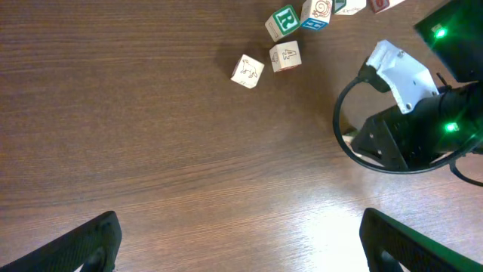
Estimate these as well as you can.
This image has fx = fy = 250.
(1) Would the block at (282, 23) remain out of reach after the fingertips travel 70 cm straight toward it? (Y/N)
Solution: N
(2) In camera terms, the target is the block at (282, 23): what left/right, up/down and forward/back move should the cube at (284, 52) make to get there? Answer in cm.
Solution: Left 0.2 cm, then up 3.6 cm, then back 0.3 cm
